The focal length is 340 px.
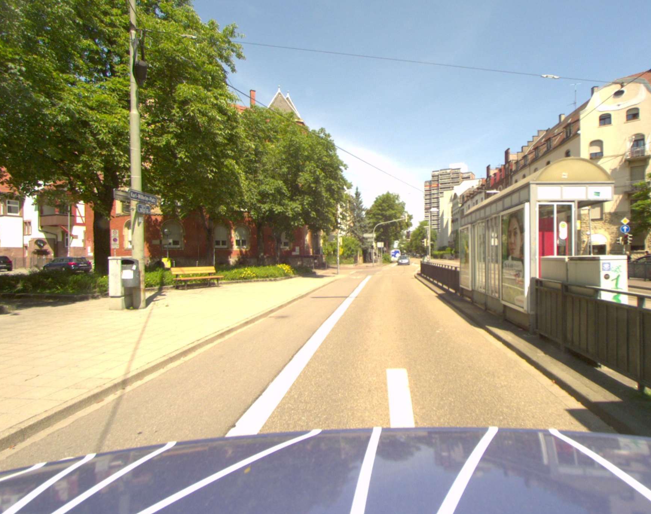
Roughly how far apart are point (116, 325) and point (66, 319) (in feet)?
5.09

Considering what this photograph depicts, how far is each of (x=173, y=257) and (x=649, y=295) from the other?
34865 mm

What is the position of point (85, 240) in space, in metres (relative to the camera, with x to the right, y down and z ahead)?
(-28.86, -1.99, 47.56)

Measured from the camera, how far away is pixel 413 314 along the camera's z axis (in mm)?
8976

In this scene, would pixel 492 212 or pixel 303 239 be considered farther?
pixel 303 239

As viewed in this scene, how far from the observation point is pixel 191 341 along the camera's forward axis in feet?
22.7

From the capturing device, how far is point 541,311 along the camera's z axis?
484 cm

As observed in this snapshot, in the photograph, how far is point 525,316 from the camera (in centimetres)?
518

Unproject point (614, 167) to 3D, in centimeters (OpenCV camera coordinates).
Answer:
(3133, -970, 3274)

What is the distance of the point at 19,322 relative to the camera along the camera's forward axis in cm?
856

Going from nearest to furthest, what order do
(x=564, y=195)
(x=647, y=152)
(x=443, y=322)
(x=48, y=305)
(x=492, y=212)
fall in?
(x=564, y=195) → (x=492, y=212) → (x=443, y=322) → (x=48, y=305) → (x=647, y=152)

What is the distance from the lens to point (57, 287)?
12694 millimetres

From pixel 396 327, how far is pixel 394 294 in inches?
244

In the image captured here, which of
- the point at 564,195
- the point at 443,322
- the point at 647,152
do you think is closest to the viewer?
the point at 564,195

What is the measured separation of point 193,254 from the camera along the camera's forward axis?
1401 inches

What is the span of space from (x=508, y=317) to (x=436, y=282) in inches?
383

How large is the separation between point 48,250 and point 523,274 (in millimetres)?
56007

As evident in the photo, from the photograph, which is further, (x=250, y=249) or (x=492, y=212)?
(x=250, y=249)

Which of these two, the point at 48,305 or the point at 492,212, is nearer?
the point at 492,212

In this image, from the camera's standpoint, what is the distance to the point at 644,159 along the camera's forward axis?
3089 cm

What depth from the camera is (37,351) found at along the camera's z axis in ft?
20.8

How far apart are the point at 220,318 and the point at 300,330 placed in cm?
249

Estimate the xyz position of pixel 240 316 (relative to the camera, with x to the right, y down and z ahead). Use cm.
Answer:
(-211, 154, 934)
